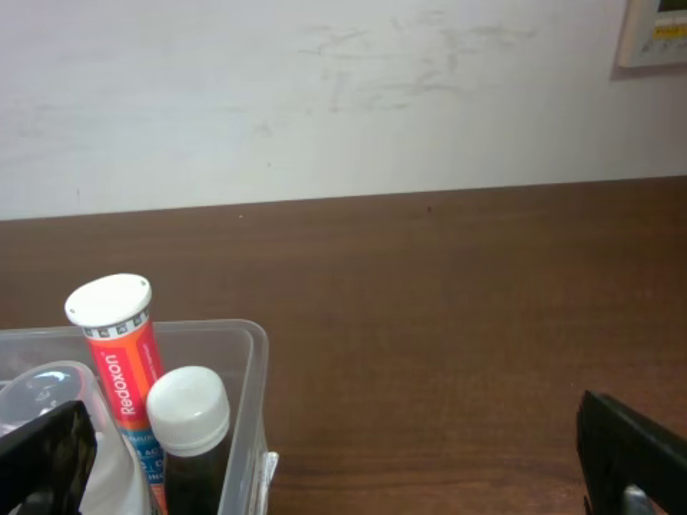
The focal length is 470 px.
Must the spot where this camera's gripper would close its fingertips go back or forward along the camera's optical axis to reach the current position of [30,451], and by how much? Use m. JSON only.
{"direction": "back", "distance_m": 0.027}

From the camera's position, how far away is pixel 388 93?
56.8 centimetres

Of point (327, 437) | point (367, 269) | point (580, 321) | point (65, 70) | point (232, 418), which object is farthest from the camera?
point (65, 70)

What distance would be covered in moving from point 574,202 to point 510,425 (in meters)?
0.369

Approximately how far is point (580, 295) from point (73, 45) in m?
0.602

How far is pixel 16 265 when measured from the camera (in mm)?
511

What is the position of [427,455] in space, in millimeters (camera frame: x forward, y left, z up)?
(282, -50, -119)

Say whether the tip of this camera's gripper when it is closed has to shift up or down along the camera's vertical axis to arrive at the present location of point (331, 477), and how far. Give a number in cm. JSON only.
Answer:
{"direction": "down", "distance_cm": 9.4}

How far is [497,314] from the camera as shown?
0.396 meters

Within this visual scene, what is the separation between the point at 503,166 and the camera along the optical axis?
61.9 centimetres

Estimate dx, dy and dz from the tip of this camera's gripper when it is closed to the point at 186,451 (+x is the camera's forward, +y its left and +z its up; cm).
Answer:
(7.6, 5.3, -3.8)

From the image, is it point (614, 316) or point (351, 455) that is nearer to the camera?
point (351, 455)

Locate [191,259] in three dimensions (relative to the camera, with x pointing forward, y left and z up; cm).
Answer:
(50.1, 16.7, -0.2)

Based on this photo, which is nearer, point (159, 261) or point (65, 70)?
point (159, 261)

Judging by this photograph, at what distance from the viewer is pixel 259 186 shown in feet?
2.023

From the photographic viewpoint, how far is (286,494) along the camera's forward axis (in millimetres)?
262

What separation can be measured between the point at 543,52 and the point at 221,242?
1.432ft

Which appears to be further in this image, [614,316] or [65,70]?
[65,70]

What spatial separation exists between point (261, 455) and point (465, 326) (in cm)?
21.4

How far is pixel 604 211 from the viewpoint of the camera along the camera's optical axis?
1.812 ft

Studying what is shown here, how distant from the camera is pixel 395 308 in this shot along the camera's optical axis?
16.13 inches

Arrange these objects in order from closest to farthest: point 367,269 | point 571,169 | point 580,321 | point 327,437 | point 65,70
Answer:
point 327,437 < point 580,321 < point 367,269 < point 65,70 < point 571,169

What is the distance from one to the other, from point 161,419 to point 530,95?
565mm

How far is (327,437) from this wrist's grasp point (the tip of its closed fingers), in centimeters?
21.6

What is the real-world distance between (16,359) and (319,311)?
0.757ft

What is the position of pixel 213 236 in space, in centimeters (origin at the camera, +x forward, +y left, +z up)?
(54.6, 15.5, 2.5)

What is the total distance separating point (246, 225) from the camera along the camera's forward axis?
569mm
